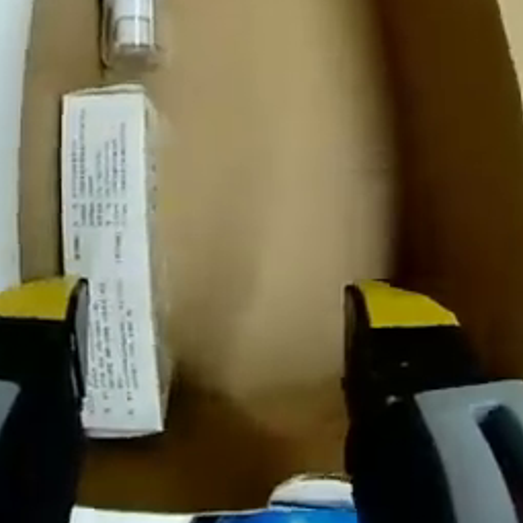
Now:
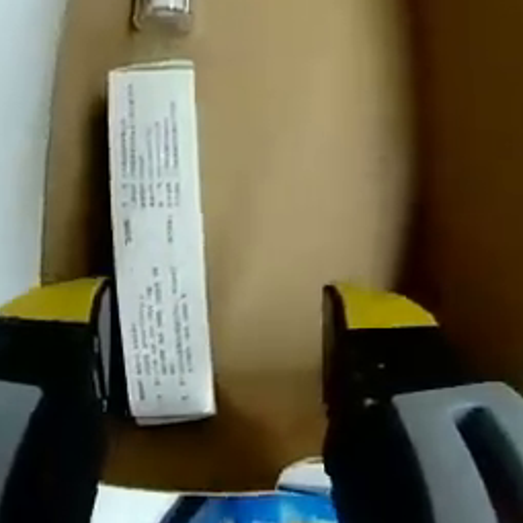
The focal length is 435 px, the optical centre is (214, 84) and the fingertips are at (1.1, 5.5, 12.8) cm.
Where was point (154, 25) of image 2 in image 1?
[123, 62]
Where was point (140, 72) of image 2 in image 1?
[92, 97]
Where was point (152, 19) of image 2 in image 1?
[120, 56]
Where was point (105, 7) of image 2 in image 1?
[72, 47]
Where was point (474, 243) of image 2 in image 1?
[461, 238]
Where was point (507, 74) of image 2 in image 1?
[477, 69]
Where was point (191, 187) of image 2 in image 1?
[138, 205]
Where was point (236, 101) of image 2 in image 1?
[209, 127]
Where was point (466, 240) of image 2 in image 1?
[453, 237]
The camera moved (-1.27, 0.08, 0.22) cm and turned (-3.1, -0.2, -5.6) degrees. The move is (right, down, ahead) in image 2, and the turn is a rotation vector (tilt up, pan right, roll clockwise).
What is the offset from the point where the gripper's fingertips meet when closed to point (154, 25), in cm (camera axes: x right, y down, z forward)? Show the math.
Same point in image 1: (123, 62)
Lens distortion: small
Without the rotation = (123, 62) rotated by (3.1, 0.2, 5.6) degrees = (128, 30)
Disparity in x = 128 - 154 = -26 px
Pixels from centre = 128 - 214 = -86 px
Depth = (focal length * move right - pixels from centre * move ahead) / disparity = (435 * (-1.27) - (-86) * 0.22) / (-26) = (-552.45 - (-18.92)) / (-26) = -533.53 / (-26) = 20.5 cm
Right of the camera = (x - centre x) * depth / focal length = (154 - 214) * 20.5 / 435 = -2.8 cm
Down from the camera = (y - centre y) * depth / focal length = (25 - 84) * 20.5 / 435 = -2.8 cm
From the fingertips = (right, down, depth) - fingertips = (-2.8, -2.8, 20.5) - (1.1, 5.5, 12.8) = (-3.9, -8.3, 7.7) cm
Between the fingers? no
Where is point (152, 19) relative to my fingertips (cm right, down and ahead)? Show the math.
Same point in image 1: (120, 56)
Lens distortion: small
Without the rotation = (120, 56) rotated by (3.1, 0.2, 5.6) degrees = (125, 23)
Disparity in x = 125 - 152 = -27 px
Pixels from centre = 125 - 214 = -89 px
Depth = (focal length * move right - pixels from centre * move ahead) / disparity = (435 * (-1.27) - (-89) * 0.22) / (-27) = (-552.45 - (-19.58)) / (-27) = -532.87 / (-27) = 19.7 cm
Right of the camera = (x - centre x) * depth / focal length = (152 - 214) * 19.7 / 435 = -2.8 cm
Down from the camera = (y - centre y) * depth / focal length = (19 - 84) * 19.7 / 435 = -2.9 cm
From the fingertips = (right, down, depth) - fingertips = (-2.8, -2.9, 19.7) - (1.1, 5.5, 12.8) = (-3.9, -8.4, 6.9) cm
Between the fingers? no
